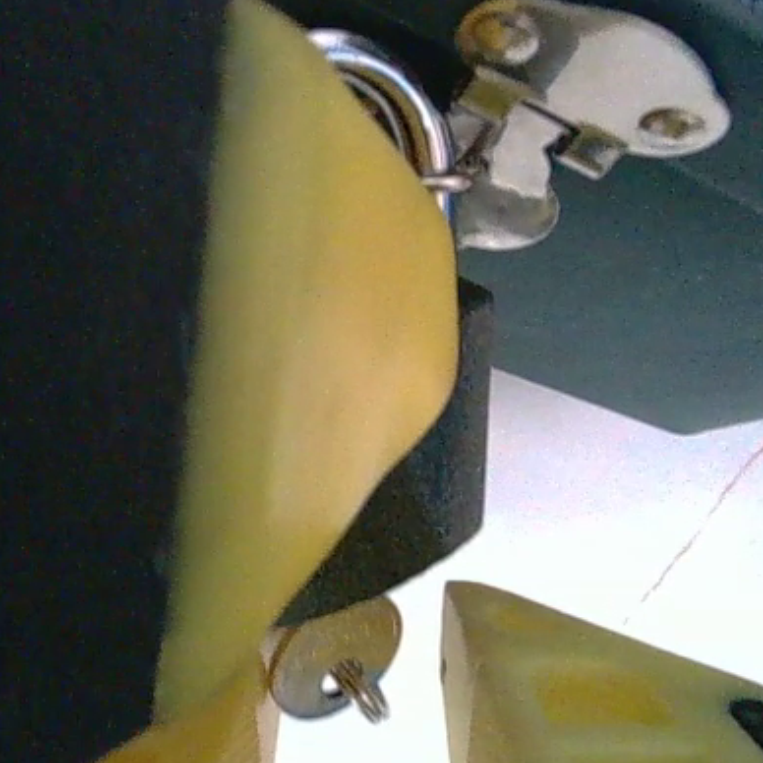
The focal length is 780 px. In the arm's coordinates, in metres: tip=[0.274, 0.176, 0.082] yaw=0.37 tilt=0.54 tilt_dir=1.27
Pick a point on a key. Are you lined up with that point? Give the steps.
Key: pixel (327, 657)
Spot straight below the gripper: (367, 618)
Error right in the picture ≈ -0.007 m
Error up in the picture ≈ -0.001 m
Picture right, in the arm's axes = (cos(yaw), sin(yaw)) = (cos(0.37), sin(0.37)) = (0.932, 0.362)
Picture up, in the arm's axes = (-sin(yaw), cos(yaw)) = (-0.362, 0.932)
Move = error right × picture right + error up × picture up = -0.007 × (0.932, 0.362) + (-0.001) × (-0.362, 0.932) = (-0.006, -0.003) m
Goal = tip + move = (0.274, 0.176) + (-0.006, -0.003) = (0.268, 0.173) m
Distance to move = √((-0.006)² + (-0.003)²) = 0.007 m
Lined up (within 0.02 m)? 0.007 < 0.02, so yes
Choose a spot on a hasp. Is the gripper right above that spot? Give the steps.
Hasp: pixel (583, 91)
Spot straight below the gripper: (367, 618)
Error right in the picture ≈ 0.012 m
Error up in the picture ≈ 0.059 m
Picture right, in the arm's axes = (cos(yaw), sin(yaw)) = (cos(0.37), sin(0.37)) = (0.932, 0.362)
Picture up, in the arm's axes = (-sin(yaw), cos(yaw)) = (-0.362, 0.932)
Move = error right × picture right + error up × picture up = 0.012 × (0.932, 0.362) + 0.059 × (-0.362, 0.932) = (-0.010, 0.059) m
Goal = tip + move = (0.274, 0.176) + (-0.010, 0.059) = (0.264, 0.235) m
Distance to move = √((-0.010)² + 0.059²) = 0.060 m
Lined up (within 0.02 m)? 0.060 ≥ 0.02, so no
